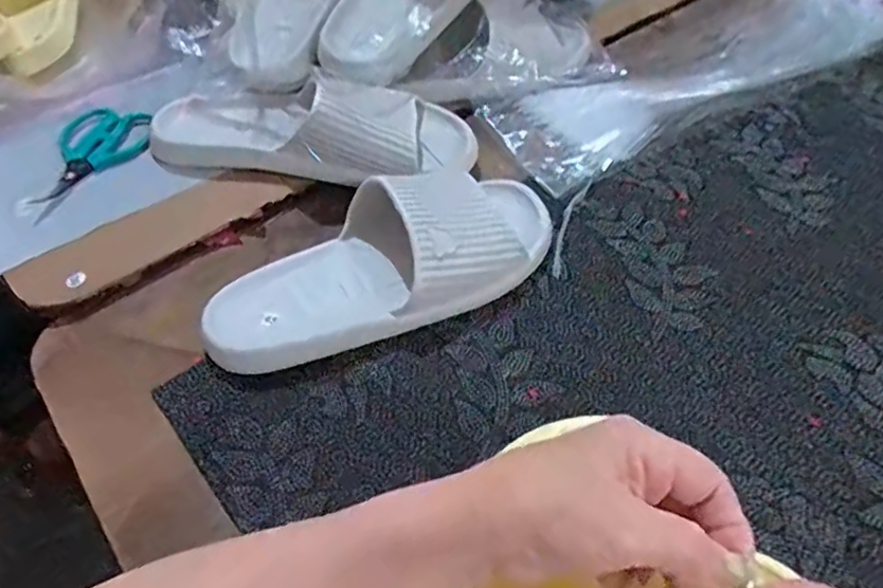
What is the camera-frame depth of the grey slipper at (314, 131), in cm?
56.3
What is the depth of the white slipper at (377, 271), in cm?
48.4
